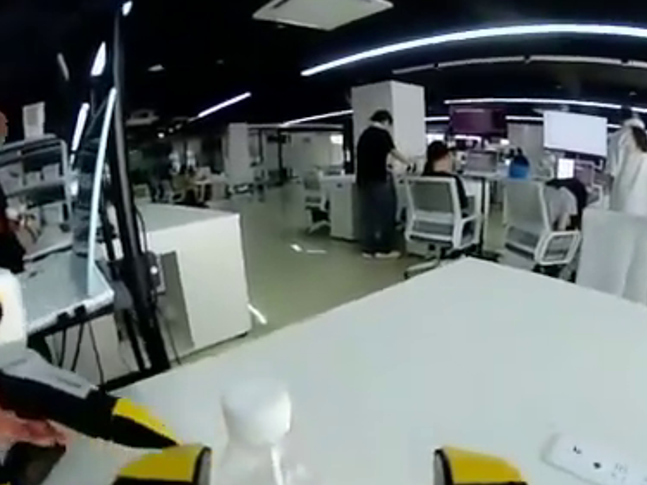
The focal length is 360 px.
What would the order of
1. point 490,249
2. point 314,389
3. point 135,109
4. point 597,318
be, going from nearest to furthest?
point 314,389 → point 597,318 → point 490,249 → point 135,109

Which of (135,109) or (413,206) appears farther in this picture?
(135,109)

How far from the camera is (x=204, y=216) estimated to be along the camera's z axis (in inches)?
77.27

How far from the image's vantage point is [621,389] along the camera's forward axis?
34.4 centimetres

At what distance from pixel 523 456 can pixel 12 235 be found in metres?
2.288

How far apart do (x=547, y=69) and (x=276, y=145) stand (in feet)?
14.440

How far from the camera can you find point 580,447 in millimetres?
268

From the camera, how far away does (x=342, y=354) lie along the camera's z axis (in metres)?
0.509

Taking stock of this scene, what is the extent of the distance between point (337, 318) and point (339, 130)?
5687 millimetres

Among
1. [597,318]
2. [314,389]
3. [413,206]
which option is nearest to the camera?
[314,389]

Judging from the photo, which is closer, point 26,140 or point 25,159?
point 26,140

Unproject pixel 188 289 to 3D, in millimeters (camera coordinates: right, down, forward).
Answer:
(-724, 238, 1842)

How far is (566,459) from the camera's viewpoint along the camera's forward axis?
10.16 inches

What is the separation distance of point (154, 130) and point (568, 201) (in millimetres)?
5275

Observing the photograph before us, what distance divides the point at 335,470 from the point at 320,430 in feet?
0.202

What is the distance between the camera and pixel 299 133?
568.0 cm

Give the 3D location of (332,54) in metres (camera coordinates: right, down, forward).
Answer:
(0.132, -2.730, 4.720)

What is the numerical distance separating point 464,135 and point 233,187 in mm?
3442

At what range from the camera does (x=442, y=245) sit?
267.2 centimetres

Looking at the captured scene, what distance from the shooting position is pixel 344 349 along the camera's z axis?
0.522 m

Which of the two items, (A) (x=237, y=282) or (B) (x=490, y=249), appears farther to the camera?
(B) (x=490, y=249)

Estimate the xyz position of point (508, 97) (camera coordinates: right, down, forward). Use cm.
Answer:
(292.4, -241.9, 494.8)

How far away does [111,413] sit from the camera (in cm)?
17.9
